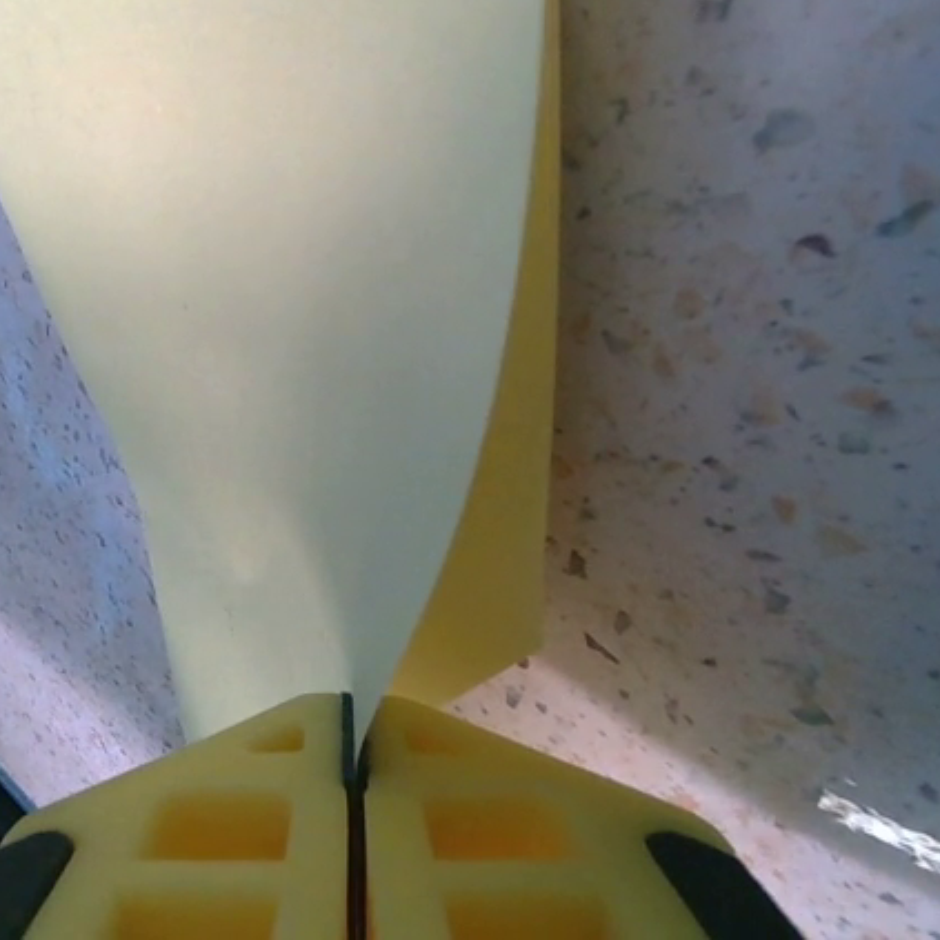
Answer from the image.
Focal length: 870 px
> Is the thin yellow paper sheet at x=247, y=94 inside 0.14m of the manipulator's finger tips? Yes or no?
Yes
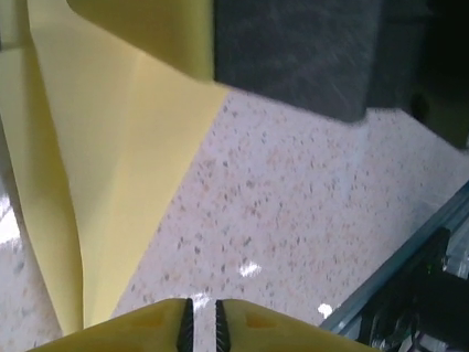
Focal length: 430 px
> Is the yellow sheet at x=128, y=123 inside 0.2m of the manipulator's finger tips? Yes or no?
Yes
